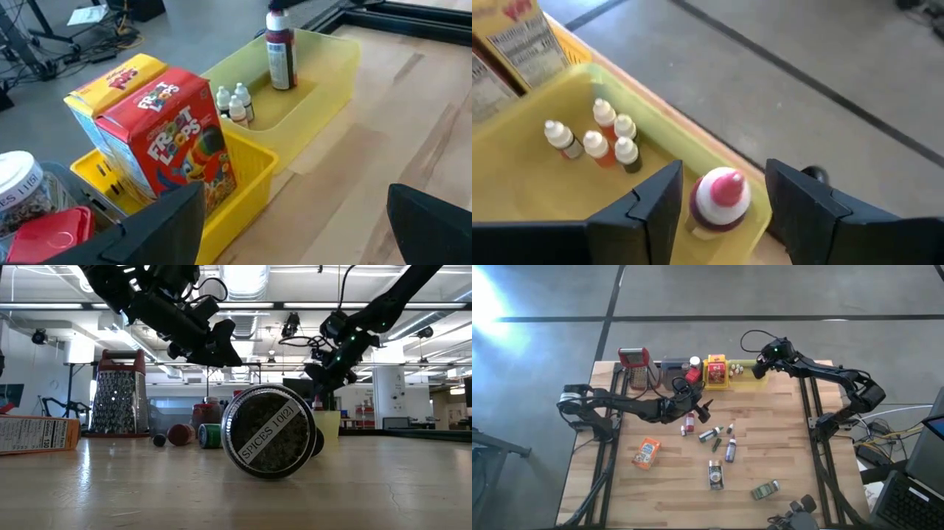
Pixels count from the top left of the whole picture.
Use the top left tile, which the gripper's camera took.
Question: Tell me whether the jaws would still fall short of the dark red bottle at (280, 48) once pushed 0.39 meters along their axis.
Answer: Nope

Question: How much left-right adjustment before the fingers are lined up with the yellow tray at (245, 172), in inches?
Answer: Left: 1.2 inches

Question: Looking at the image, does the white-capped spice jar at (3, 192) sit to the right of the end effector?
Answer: Nope

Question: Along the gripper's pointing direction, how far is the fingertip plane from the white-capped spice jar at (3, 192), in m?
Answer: About 0.075 meters

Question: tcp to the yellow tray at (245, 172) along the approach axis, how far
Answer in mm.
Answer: About 174 millimeters

